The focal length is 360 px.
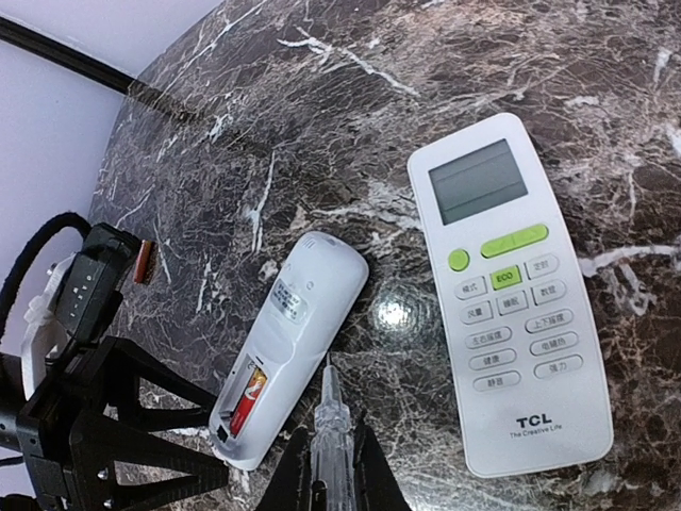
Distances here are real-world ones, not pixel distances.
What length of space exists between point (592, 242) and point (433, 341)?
7.8 cm

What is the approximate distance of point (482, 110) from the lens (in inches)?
6.11

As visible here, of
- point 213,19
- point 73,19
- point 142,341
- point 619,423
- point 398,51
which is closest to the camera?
point 619,423

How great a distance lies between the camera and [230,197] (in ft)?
0.855

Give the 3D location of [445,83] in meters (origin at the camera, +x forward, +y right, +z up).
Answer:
(0.170, 0.060, 0.090)

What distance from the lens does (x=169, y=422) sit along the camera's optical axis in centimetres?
20.7

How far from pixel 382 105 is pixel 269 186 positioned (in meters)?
0.090

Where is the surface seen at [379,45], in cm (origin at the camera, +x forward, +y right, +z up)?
(20.5, 3.1, 13.5)

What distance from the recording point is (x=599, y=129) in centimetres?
11.9

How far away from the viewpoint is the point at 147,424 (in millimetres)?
202

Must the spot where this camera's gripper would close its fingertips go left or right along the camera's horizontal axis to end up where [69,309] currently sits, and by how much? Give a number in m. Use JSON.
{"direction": "left", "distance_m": 0.118}

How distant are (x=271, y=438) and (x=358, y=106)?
0.636ft

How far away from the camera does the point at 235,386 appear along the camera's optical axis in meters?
0.185

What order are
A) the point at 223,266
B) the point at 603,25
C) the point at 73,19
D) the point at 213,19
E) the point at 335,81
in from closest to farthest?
the point at 603,25, the point at 335,81, the point at 223,266, the point at 213,19, the point at 73,19

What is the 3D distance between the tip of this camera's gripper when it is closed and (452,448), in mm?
69

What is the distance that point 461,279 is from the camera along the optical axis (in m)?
0.131

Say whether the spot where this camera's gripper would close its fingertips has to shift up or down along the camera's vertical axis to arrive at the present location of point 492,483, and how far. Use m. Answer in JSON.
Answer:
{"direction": "down", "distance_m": 0.039}

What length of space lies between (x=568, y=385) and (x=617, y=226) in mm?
64

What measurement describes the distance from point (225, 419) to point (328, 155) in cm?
16.4

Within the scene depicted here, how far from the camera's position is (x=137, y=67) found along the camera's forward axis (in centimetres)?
58.0

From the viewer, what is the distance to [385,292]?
0.168 metres

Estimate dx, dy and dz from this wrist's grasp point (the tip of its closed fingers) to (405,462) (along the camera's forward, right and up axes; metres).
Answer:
(0.048, 0.033, -0.039)

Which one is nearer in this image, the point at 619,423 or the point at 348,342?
the point at 619,423

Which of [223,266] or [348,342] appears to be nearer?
[348,342]

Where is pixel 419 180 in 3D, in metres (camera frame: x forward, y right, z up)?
(0.151, 0.038, 0.033)

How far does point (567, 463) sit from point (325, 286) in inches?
4.87

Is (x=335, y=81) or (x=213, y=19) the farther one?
(x=213, y=19)
